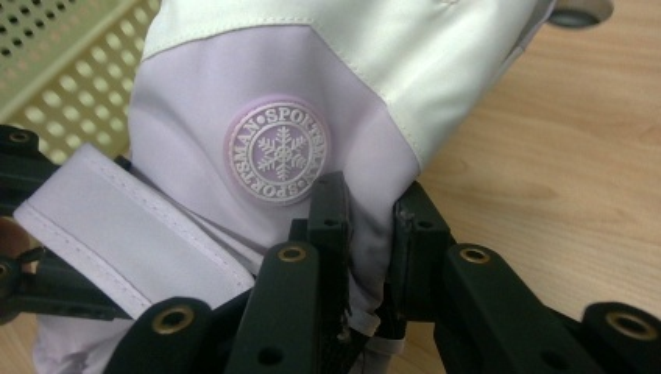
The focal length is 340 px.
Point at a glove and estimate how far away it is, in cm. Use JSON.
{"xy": [349, 47], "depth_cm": 8.0}
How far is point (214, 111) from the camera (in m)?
0.080
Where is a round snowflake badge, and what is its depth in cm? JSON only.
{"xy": [276, 153], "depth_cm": 8.3}
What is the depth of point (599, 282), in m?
0.169
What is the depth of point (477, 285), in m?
0.061
